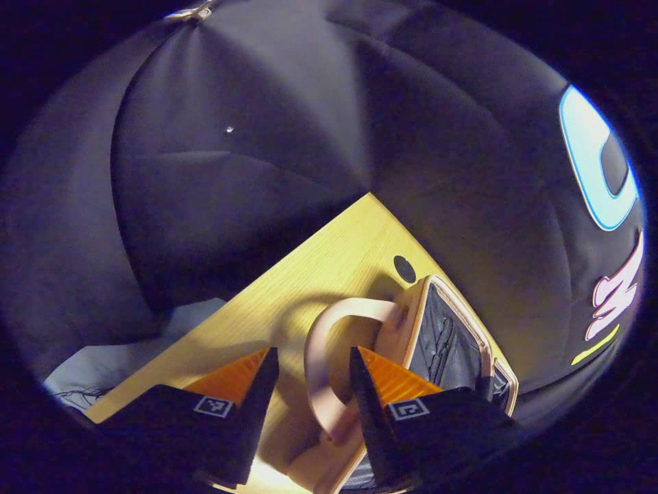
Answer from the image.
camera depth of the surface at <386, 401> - 73 mm
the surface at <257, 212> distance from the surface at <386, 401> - 419 mm
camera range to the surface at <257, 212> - 423 mm
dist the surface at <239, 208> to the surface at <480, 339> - 502 mm
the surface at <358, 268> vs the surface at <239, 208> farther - the surface at <239, 208>
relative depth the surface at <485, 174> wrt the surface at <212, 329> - 125 mm
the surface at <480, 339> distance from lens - 261 mm
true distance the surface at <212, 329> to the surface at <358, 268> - 196 mm
